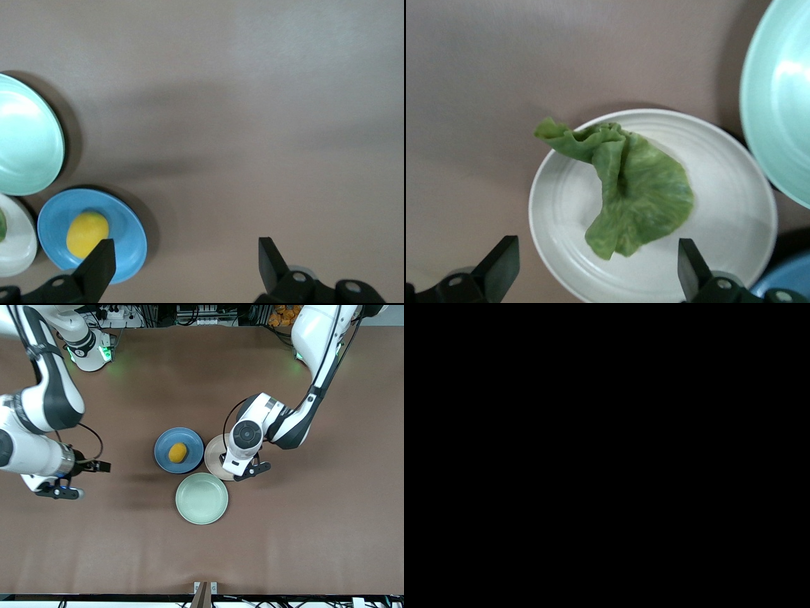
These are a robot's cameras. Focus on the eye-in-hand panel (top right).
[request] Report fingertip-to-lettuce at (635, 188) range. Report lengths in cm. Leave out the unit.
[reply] 6.8
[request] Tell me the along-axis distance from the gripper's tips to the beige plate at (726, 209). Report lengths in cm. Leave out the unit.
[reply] 5.7
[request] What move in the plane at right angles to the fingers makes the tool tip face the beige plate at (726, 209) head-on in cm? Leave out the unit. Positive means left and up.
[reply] -10.0, +0.8
